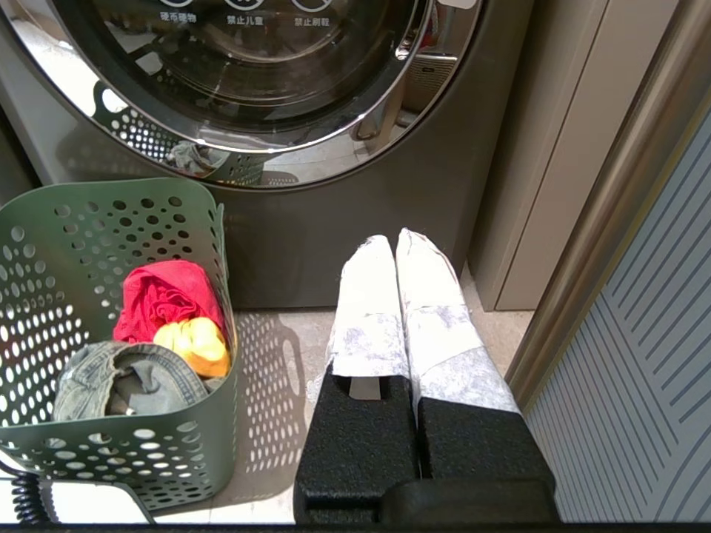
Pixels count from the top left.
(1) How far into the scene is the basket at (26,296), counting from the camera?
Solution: 60.4 cm, roughly.
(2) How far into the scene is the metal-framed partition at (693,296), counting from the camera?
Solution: 28.9 cm, roughly.
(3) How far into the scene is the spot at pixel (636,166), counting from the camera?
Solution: 31.0 cm, roughly.
